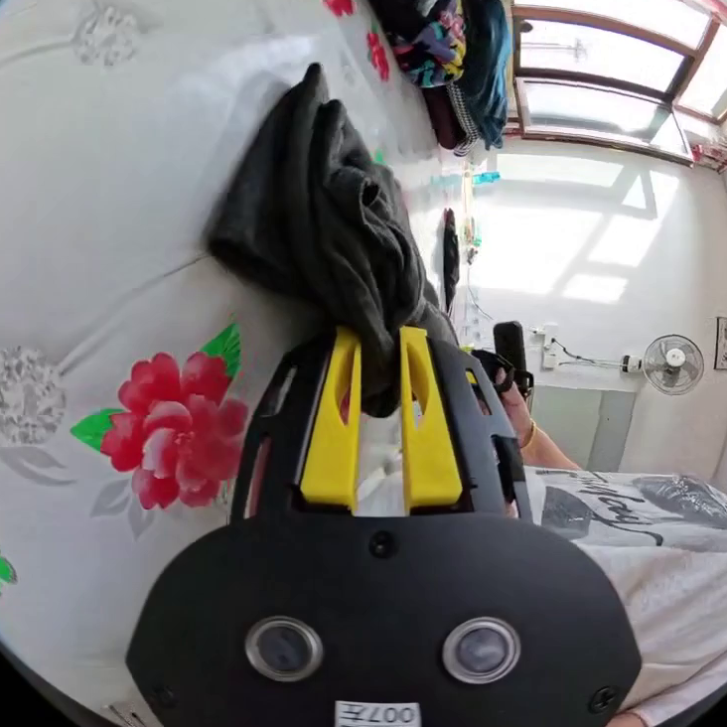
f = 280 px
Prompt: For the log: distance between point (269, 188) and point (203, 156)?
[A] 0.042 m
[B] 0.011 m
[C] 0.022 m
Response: [A] 0.042 m

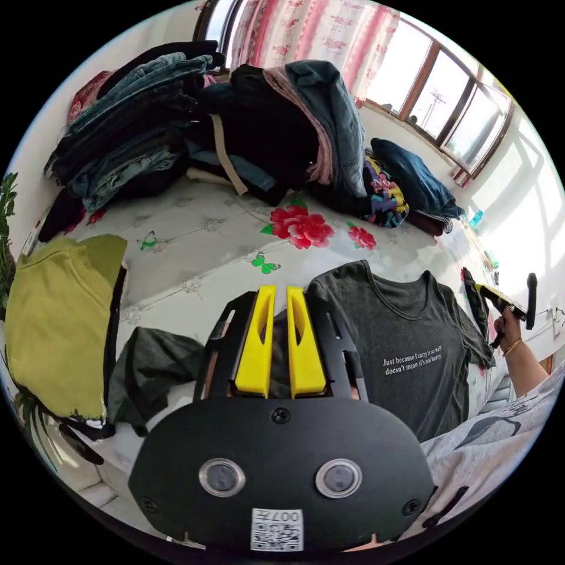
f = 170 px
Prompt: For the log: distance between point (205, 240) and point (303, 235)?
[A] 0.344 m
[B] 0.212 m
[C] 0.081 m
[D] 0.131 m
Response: [B] 0.212 m

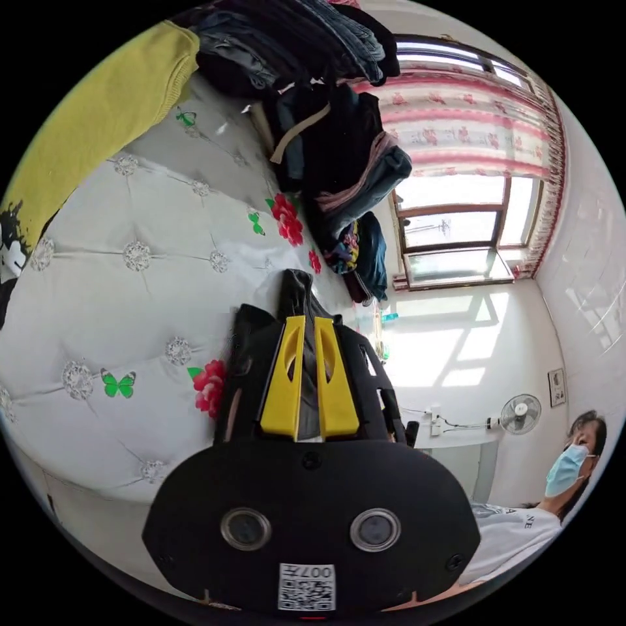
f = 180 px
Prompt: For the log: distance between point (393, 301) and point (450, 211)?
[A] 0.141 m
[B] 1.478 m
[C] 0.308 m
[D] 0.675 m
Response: [B] 1.478 m

